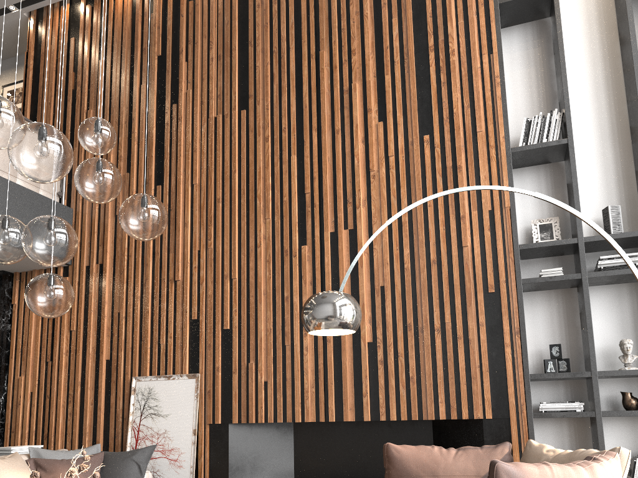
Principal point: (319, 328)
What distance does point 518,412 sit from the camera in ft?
13.1

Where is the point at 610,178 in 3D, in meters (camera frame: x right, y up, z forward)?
(2.39, 1.22, 4.46)

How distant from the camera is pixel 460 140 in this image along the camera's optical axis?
14.4 feet

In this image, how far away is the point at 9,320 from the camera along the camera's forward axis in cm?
578

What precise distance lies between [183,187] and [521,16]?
11.2 ft

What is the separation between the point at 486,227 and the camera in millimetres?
4247

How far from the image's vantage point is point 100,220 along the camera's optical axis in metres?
5.57

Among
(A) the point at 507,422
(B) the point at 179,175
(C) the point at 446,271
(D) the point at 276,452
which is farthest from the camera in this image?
(B) the point at 179,175

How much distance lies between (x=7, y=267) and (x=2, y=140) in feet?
12.7

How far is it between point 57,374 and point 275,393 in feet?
7.88

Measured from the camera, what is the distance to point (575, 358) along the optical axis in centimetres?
436

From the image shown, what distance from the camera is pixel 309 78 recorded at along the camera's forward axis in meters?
4.99

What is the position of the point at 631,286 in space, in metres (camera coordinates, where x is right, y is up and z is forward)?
(2.46, 0.32, 4.30)

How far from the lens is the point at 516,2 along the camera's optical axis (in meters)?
4.63

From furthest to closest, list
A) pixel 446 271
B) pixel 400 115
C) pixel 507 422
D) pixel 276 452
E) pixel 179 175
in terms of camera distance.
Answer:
pixel 179 175 → pixel 276 452 → pixel 400 115 → pixel 446 271 → pixel 507 422

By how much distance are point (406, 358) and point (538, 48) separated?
3017 millimetres

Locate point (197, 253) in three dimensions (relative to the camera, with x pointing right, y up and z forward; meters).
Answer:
(-1.14, 0.70, 5.12)

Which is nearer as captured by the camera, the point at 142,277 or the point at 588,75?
the point at 588,75

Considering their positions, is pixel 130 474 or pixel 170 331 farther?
pixel 170 331

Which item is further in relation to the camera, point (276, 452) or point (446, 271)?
point (276, 452)

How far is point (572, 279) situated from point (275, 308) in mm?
2404

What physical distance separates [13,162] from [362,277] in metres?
2.85

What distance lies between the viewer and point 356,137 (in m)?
4.70
